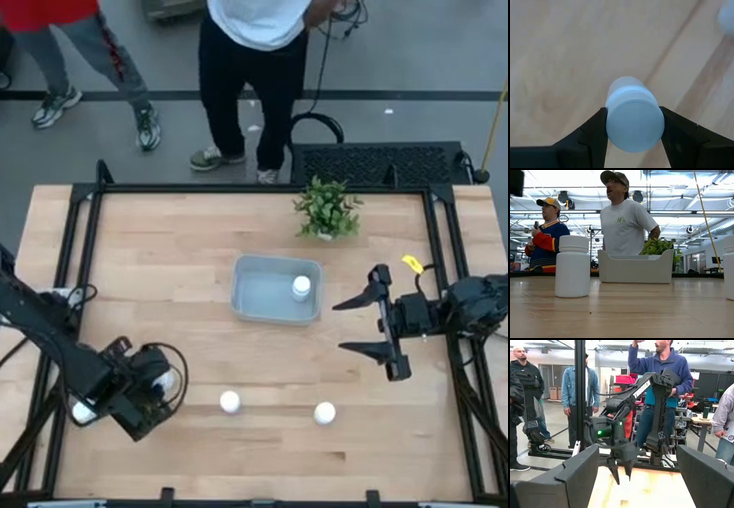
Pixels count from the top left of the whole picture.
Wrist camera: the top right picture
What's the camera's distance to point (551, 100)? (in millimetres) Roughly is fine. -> About 176 mm
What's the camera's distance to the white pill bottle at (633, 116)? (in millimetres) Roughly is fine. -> About 93 mm
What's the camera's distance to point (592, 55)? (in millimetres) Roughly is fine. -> About 181 mm
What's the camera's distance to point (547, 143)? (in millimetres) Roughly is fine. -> About 173 mm
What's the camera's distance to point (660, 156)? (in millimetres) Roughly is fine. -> About 174 mm
